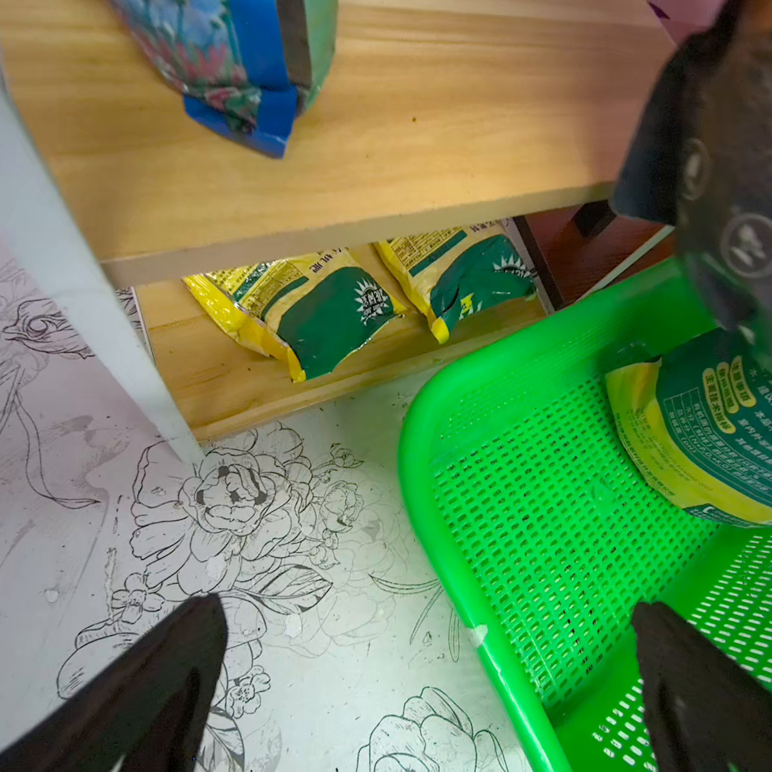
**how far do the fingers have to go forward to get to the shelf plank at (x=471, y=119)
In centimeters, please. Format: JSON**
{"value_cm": 11.7}

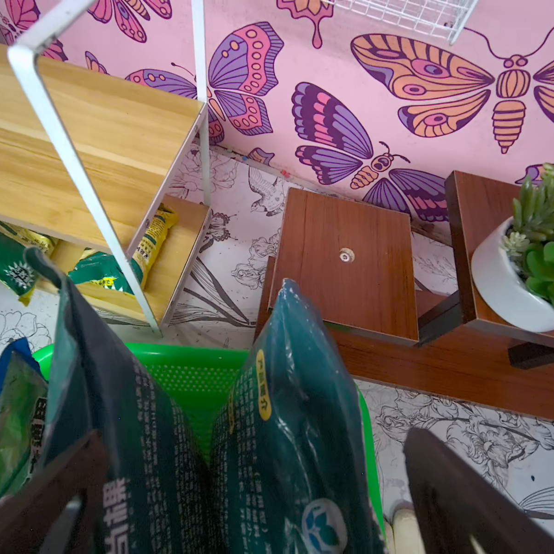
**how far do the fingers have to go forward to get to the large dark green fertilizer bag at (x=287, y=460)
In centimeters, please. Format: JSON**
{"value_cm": 2.4}

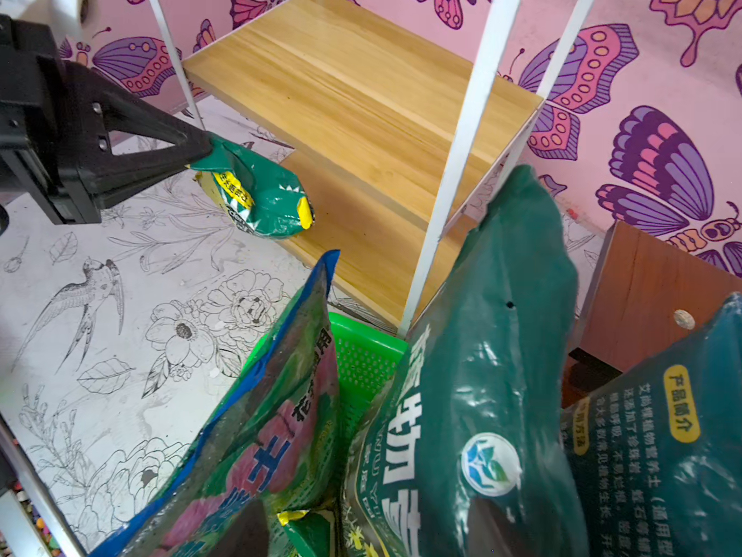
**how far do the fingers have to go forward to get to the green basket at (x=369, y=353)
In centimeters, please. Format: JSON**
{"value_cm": 25.3}

